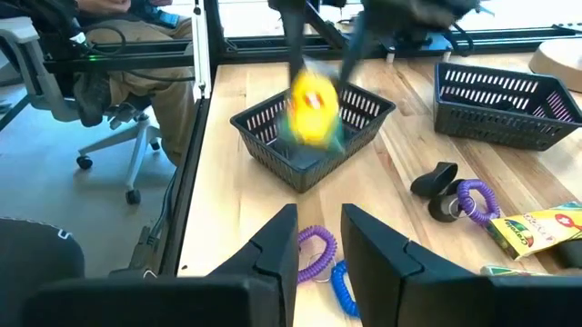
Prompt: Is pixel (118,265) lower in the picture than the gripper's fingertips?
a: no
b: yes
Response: b

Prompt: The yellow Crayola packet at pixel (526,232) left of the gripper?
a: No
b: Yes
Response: a

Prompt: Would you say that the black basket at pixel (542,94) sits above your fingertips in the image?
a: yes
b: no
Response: a

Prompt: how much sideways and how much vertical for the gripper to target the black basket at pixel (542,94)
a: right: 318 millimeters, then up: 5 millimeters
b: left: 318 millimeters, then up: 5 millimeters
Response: a

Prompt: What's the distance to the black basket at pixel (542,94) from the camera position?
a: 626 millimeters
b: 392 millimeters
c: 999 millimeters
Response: b

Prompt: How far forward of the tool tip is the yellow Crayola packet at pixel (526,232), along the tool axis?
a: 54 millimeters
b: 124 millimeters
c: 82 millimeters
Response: b

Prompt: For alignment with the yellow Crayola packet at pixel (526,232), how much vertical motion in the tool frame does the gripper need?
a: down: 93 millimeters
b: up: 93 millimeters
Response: a

